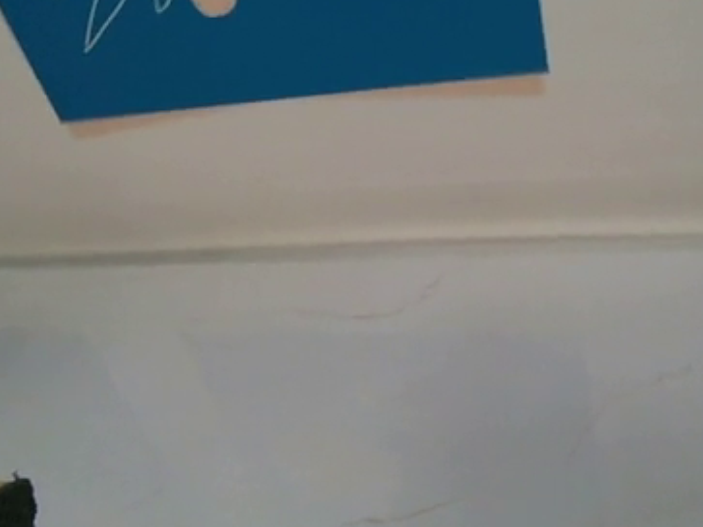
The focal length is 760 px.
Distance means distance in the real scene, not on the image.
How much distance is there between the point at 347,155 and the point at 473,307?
159mm

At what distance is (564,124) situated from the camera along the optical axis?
0.526 m

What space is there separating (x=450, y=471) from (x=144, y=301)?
0.329 metres

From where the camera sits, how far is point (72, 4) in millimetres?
586

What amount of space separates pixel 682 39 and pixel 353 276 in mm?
289

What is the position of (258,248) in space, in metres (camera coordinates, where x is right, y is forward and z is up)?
(-0.079, 0.665, 0.013)

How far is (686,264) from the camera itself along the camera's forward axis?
507 millimetres

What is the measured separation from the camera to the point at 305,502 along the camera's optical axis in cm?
44.3

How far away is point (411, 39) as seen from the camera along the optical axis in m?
0.521

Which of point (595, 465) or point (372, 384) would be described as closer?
point (595, 465)

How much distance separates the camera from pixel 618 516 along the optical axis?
0.381 m

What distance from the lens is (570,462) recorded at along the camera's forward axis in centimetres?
41.3

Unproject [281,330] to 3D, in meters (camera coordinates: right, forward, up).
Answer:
(-0.051, 0.571, -0.049)

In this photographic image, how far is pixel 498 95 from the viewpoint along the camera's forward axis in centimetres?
52.7

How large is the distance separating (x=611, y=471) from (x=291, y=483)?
184 millimetres

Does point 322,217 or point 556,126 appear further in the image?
point 322,217

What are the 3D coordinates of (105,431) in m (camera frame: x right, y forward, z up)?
(-0.169, 0.539, -0.116)

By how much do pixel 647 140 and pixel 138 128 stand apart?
1.327ft

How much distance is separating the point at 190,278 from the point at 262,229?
0.074m

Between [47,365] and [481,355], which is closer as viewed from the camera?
[481,355]

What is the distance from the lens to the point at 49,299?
0.693m

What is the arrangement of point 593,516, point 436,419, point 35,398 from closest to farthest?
1. point 593,516
2. point 436,419
3. point 35,398

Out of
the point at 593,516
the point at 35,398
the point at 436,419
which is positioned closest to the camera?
the point at 593,516
